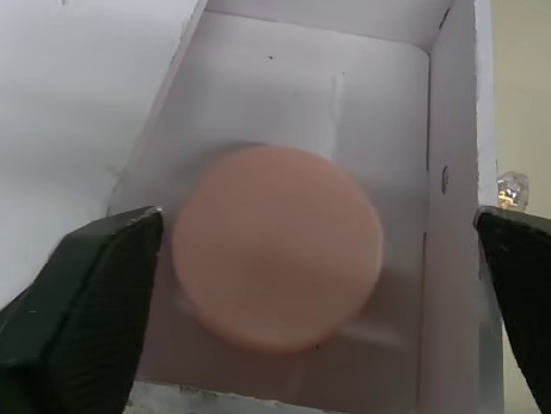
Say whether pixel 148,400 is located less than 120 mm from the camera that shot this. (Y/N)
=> Y
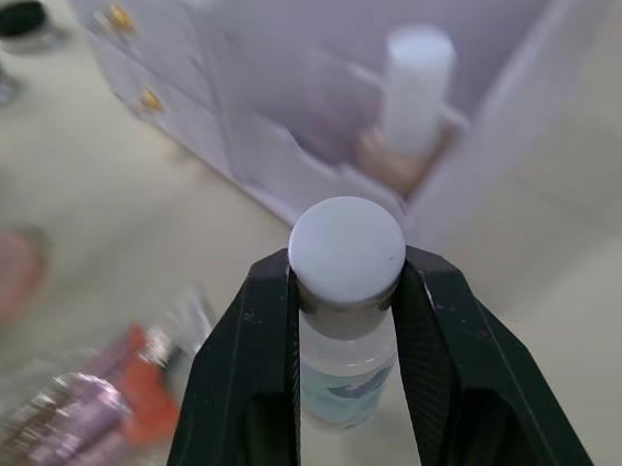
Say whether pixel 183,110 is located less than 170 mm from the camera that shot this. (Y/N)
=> N
